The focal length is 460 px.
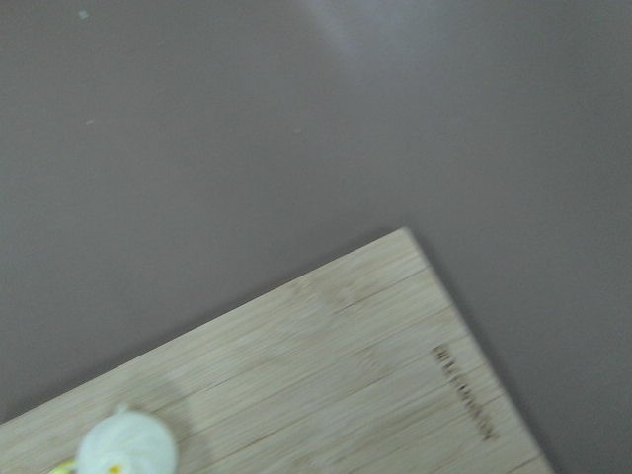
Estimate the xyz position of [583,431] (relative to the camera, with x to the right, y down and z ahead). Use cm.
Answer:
(16.6, 11.9, 28.5)

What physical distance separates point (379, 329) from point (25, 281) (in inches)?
9.78

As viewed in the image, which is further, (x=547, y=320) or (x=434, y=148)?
(x=434, y=148)

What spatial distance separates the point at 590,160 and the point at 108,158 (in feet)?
1.168

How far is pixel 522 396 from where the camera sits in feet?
0.957

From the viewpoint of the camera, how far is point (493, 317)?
0.303m

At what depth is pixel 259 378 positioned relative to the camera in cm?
27.6

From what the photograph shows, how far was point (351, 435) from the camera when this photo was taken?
0.267 metres

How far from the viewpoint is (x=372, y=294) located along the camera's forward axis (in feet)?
0.934

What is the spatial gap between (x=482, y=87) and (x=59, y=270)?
339 mm

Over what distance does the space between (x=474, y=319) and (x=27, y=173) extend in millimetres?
338

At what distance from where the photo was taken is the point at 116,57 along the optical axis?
0.356 metres

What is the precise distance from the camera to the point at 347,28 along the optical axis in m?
0.357

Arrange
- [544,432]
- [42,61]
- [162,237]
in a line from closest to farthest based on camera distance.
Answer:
[544,432] < [162,237] < [42,61]

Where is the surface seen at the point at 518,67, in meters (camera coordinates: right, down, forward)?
(0.156, -0.132, 0.352)

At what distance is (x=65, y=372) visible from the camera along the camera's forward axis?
0.307 m

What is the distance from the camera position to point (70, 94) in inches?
13.89

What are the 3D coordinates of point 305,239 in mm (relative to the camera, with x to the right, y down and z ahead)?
(-8, 0, 330)

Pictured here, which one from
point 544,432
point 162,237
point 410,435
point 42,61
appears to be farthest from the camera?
point 42,61

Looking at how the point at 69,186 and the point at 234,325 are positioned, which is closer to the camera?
the point at 234,325

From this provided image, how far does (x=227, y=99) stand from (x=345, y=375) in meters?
0.221

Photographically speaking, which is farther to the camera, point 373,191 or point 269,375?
point 373,191

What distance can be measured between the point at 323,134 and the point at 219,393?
0.642 feet
